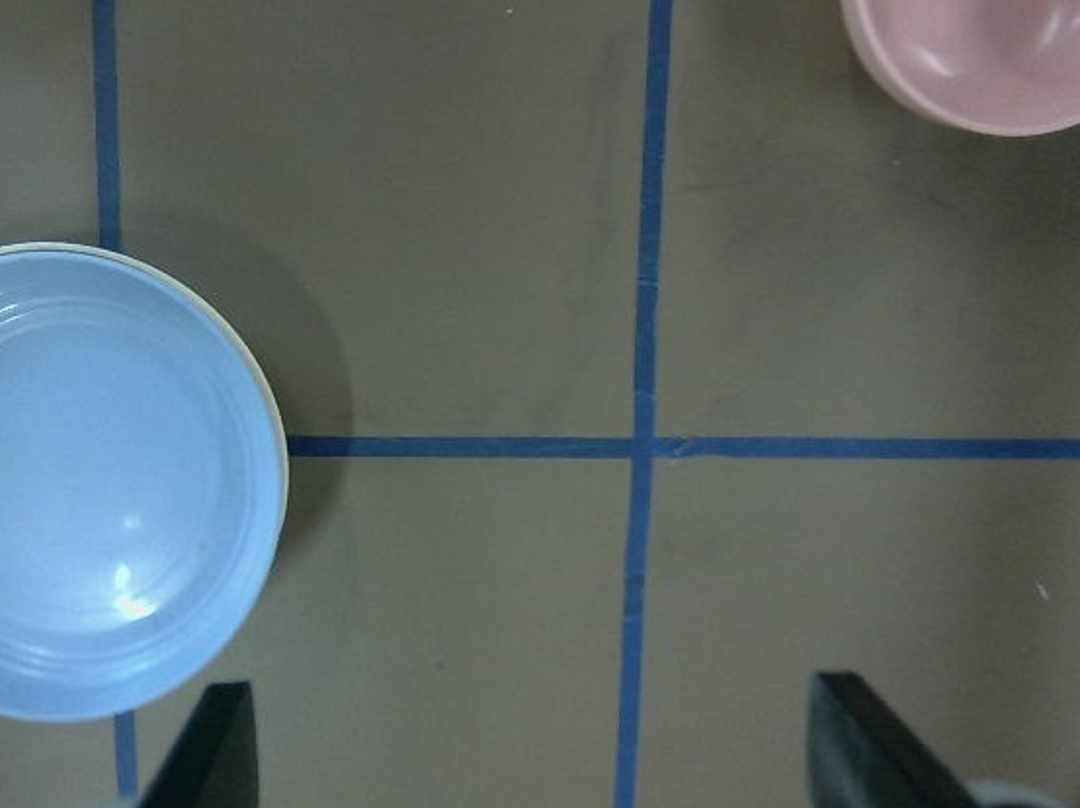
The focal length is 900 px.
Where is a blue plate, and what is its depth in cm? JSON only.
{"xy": [57, 445], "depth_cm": 41.7}
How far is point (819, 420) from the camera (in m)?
0.425
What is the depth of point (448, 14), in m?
0.397
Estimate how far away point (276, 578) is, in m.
0.433
